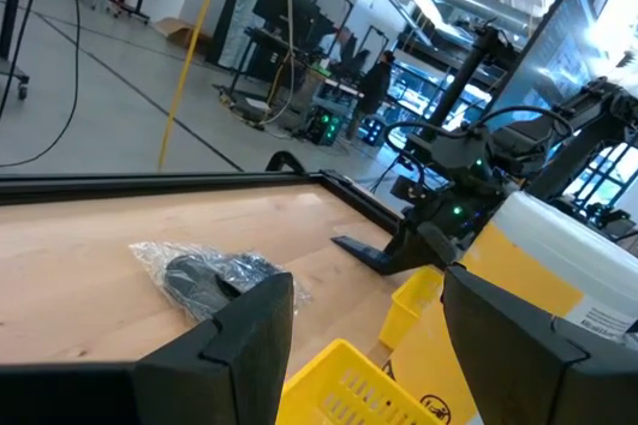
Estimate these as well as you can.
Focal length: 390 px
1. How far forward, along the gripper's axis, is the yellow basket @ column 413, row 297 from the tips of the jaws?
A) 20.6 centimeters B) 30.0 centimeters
B
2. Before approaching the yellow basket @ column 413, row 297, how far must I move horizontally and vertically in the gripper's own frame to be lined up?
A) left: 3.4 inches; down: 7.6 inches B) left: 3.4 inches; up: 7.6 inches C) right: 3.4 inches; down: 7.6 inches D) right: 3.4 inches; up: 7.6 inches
C
